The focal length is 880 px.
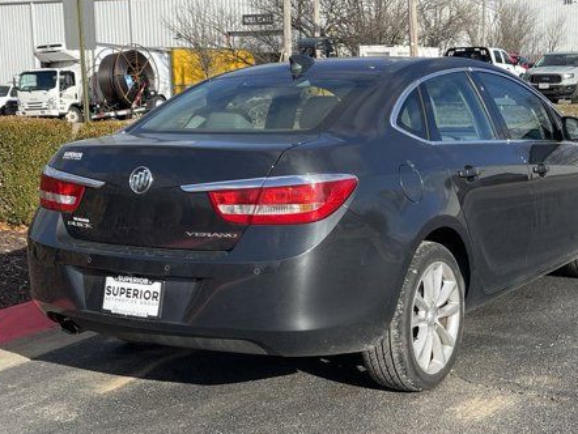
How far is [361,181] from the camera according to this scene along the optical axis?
388 cm

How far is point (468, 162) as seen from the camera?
15.2 feet

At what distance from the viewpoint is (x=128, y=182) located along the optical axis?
3.99 meters

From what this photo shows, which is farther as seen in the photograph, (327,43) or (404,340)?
(327,43)

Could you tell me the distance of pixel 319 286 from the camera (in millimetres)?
3722

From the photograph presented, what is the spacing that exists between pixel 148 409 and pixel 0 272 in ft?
9.69

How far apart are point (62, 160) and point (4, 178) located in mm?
4034

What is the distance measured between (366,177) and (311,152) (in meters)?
0.28

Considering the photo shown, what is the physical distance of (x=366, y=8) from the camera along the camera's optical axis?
4164cm

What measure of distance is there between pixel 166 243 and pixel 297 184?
2.13 feet

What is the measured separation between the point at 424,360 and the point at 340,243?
0.91 meters

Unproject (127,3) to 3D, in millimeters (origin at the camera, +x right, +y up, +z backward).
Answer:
(-10250, 13602, -56967)

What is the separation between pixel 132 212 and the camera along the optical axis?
3.97 metres

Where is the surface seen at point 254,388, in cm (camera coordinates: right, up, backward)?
(-18, -89, -456)

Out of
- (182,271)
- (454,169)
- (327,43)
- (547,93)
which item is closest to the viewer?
(182,271)

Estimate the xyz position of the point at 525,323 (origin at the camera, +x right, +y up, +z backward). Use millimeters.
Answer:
(1495, -675, -5522)

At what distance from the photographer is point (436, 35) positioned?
147ft

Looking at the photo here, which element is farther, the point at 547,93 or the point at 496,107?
the point at 547,93

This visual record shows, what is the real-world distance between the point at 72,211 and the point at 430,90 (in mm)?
1958

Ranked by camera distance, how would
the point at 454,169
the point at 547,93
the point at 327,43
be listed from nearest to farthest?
the point at 454,169
the point at 327,43
the point at 547,93

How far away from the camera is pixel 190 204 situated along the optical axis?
3.82 meters

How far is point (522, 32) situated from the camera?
67.1 metres

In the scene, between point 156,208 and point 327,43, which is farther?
point 327,43
